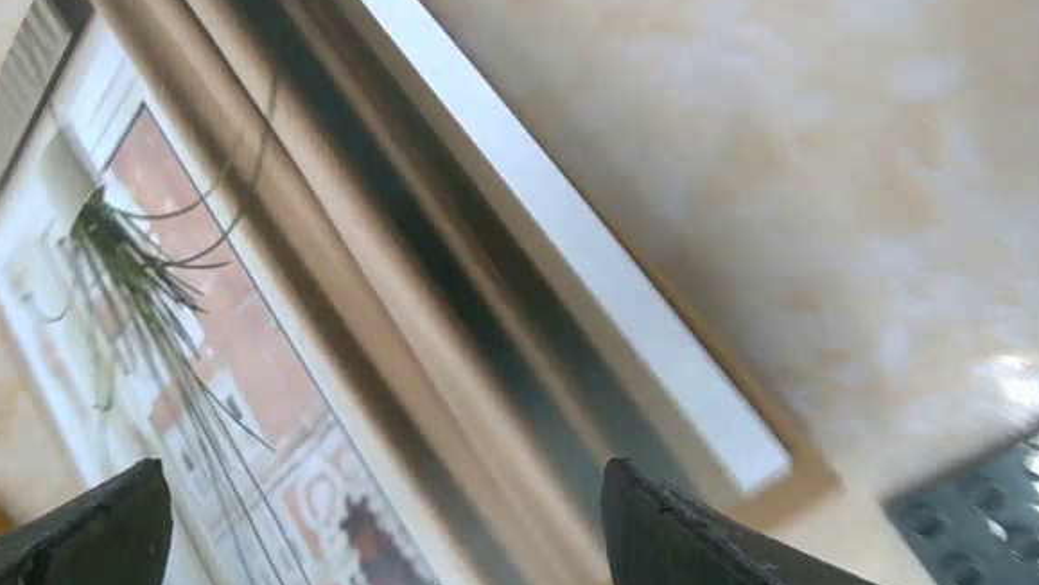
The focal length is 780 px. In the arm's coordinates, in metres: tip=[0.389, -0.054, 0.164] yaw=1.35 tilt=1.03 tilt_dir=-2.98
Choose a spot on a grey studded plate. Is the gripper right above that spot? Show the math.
Grey studded plate: at (1030, 532)
Spot straight below the gripper: (610, 444)
Error right in the image ≈ 0.116 m
Error up in the image ≈ -0.021 m
Image right, in the arm's axes = (cos(yaw), sin(yaw)) = (cos(1.35), sin(1.35)) = (0.219, 0.976)
Image up, in the arm's axes = (-sin(yaw), cos(yaw)) = (-0.976, 0.219)
Move = error right · image right + error up · image up = 0.116 · (0.219, 0.976) + (-0.021) · (-0.976, 0.219) = (0.046, 0.109) m
New position = tip + move = (0.389, -0.054) + (0.046, 0.109) = (0.435, 0.055) m
Distance to move = √(0.046² + 0.109²) = 0.118 m
Lined up (within 0.02 m)? 0.118 ≥ 0.02, so no
